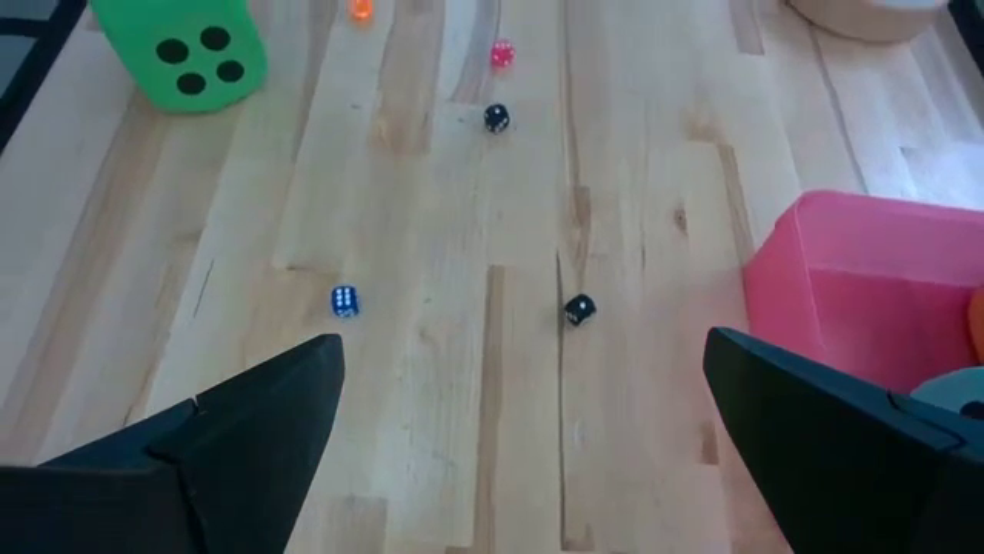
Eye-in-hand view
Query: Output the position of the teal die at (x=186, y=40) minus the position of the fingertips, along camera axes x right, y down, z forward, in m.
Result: (-0.193, -0.159, 0.190)
